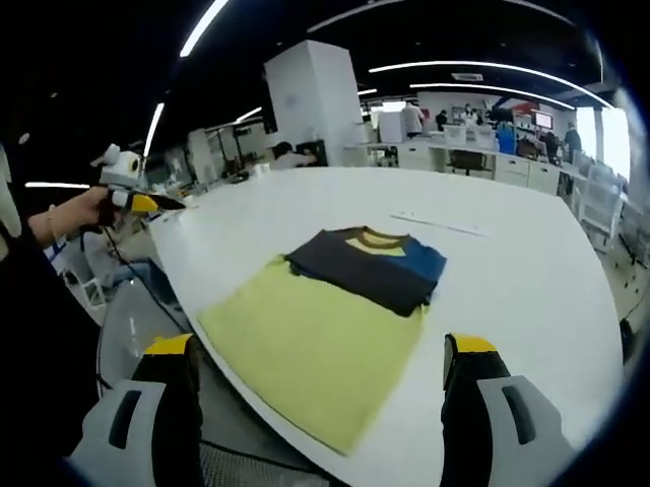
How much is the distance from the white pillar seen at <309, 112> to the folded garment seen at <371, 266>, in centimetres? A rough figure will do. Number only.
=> 300
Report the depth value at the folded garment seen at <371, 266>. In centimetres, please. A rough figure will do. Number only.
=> 42
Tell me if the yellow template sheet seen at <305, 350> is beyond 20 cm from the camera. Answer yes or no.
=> Yes
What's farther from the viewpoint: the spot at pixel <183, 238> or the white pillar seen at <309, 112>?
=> white pillar seen at <309, 112>
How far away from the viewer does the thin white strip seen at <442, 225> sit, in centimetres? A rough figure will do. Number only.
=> 51
